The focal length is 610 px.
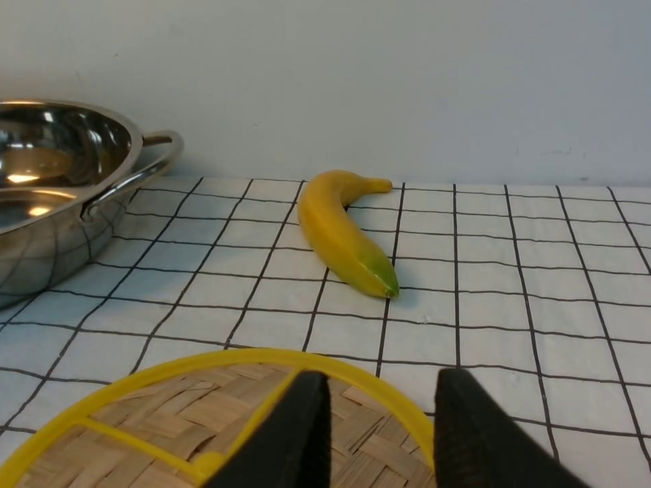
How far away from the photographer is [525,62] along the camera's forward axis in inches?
19.74

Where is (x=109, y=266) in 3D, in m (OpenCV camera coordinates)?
(-0.159, 0.016, 0.468)

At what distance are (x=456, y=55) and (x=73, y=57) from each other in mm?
327

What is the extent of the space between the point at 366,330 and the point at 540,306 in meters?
0.12

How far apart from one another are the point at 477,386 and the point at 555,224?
0.43m

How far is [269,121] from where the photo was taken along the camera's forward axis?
1.831ft

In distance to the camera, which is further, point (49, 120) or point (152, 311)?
point (49, 120)

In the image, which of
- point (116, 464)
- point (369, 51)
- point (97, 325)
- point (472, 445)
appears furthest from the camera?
point (369, 51)

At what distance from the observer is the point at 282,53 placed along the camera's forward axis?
52.3cm

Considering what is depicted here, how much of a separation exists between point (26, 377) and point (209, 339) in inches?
4.10

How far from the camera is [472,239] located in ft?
1.58

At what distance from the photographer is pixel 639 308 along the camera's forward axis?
40.2 centimetres

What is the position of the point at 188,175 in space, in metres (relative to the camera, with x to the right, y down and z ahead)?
(-0.129, -0.064, 0.593)

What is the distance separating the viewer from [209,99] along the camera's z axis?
1.818ft

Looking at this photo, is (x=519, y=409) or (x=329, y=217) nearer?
(x=519, y=409)

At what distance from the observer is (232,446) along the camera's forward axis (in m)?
0.28

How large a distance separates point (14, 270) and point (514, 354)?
1.038ft

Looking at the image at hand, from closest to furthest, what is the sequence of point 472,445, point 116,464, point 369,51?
point 472,445, point 116,464, point 369,51

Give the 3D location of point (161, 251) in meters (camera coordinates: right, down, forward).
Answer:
(-0.126, 0.006, 0.484)

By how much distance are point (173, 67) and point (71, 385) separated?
0.30 meters

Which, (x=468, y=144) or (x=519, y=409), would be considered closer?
(x=519, y=409)

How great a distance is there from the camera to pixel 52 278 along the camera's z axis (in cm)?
43.3

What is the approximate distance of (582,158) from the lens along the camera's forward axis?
544 mm
